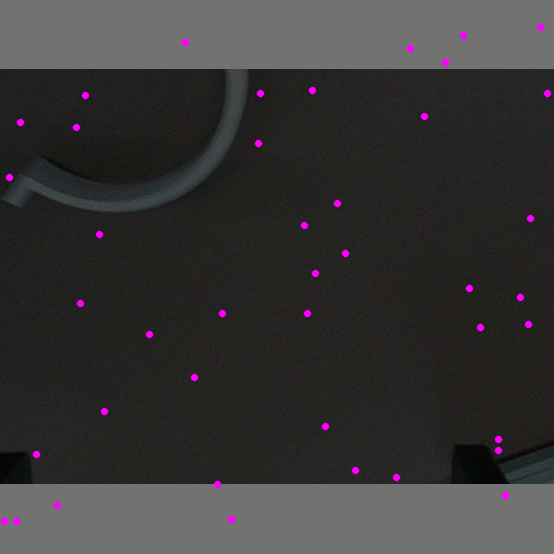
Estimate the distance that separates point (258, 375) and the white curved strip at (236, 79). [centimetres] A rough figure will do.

21cm.

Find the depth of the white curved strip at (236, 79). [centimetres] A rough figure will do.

39cm.

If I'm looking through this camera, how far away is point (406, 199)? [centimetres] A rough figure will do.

43cm.

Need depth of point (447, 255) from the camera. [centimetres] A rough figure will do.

45cm.

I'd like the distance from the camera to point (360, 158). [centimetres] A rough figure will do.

42cm.

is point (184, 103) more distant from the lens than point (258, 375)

No.

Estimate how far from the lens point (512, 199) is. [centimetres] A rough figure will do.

43cm.

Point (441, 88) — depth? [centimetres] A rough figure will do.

40cm.

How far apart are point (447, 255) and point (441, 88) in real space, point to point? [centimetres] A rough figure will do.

11cm.

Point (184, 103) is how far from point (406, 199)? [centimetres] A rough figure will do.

15cm.

